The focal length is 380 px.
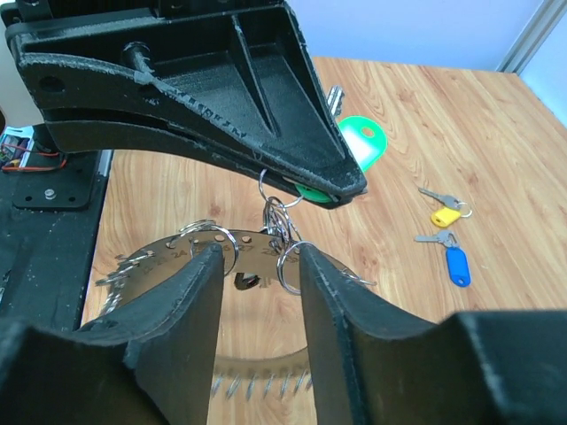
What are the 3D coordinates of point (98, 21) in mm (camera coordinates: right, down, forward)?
(-63, -65, 124)

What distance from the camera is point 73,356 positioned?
0.041 m

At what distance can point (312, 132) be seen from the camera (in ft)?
0.468

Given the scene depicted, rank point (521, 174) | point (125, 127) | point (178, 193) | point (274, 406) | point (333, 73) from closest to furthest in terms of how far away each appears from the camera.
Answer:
point (125, 127)
point (274, 406)
point (178, 193)
point (521, 174)
point (333, 73)

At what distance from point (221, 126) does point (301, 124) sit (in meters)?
0.031

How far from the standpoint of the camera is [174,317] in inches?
3.11

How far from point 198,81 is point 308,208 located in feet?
0.991

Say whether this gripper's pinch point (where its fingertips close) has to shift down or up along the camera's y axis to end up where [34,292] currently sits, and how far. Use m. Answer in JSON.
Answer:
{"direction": "down", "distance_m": 0.051}

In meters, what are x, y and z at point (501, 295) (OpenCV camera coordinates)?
(0.229, 0.087, 0.409)

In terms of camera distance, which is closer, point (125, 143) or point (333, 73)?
point (125, 143)

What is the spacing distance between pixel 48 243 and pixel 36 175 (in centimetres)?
8.7

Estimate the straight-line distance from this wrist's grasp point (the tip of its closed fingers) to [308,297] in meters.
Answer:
0.033

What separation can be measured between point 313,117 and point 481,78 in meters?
0.704

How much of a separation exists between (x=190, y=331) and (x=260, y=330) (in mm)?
259

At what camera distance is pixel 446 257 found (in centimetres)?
42.5

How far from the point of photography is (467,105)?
644mm

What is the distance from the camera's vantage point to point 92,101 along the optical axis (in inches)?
5.16

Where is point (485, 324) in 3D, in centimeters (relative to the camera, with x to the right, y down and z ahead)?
(1.8, 1.0, 3.5)

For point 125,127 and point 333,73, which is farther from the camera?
point 333,73

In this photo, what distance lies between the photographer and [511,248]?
1.493 feet

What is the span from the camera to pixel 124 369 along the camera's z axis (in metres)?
0.049

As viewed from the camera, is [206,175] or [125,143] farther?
[206,175]

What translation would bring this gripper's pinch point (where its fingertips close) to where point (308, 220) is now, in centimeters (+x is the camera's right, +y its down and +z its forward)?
(4.0, -0.9, 27.6)

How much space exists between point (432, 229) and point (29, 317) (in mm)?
414

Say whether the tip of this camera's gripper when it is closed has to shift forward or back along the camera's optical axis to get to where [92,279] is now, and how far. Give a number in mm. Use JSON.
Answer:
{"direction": "forward", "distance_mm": 184}

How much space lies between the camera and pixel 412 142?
54.9 centimetres

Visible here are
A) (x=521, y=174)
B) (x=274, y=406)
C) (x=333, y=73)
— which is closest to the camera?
(x=274, y=406)
